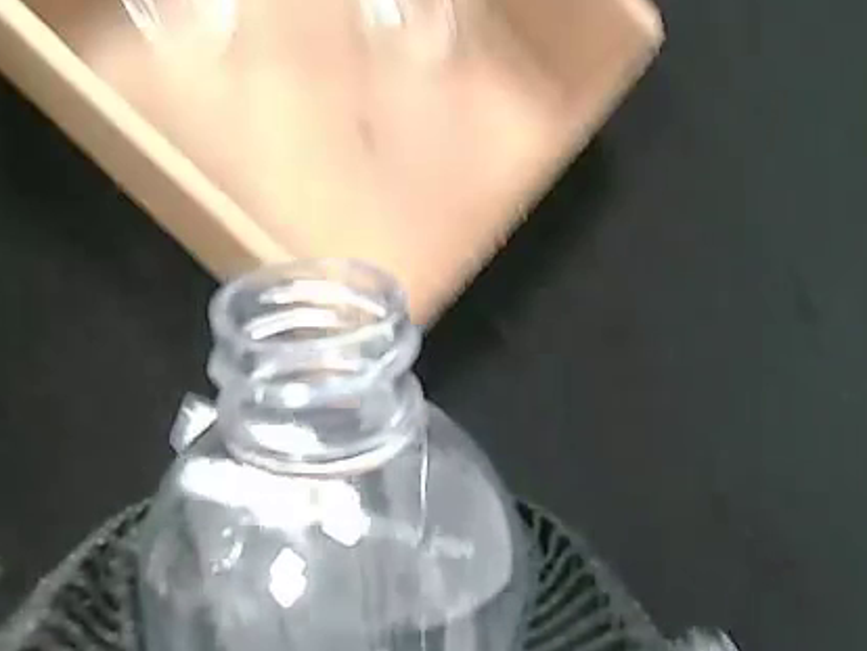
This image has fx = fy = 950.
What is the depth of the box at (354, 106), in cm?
30.5
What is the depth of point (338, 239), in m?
0.325
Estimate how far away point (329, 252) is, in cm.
32.4
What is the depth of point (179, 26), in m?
0.320
